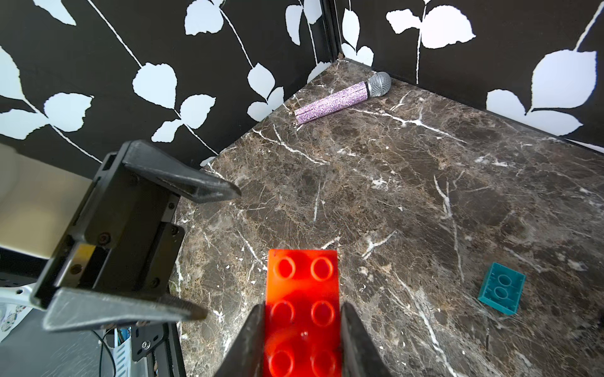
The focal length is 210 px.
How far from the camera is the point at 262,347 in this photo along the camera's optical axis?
82 millimetres

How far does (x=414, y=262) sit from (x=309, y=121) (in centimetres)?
39.5

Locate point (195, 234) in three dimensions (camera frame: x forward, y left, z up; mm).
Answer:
(500, 244, -89)

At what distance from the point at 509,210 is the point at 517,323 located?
148 millimetres

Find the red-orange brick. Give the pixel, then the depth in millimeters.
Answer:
(302, 280), 92 millimeters

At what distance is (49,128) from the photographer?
0.45m

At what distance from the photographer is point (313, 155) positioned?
1.643ft

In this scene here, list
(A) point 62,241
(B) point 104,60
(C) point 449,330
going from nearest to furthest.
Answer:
(A) point 62,241 < (C) point 449,330 < (B) point 104,60

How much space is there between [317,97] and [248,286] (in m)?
0.49

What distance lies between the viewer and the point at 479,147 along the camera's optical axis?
0.38m

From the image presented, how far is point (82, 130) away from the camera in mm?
482

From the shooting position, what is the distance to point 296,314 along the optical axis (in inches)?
3.46

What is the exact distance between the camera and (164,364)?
1.219 feet

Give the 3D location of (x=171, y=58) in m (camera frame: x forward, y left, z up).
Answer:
(0.493, 0.298, 0.295)

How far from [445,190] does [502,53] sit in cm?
24.2

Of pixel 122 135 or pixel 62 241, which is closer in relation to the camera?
pixel 62 241

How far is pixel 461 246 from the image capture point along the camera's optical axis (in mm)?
316

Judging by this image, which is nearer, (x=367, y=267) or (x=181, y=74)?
(x=367, y=267)
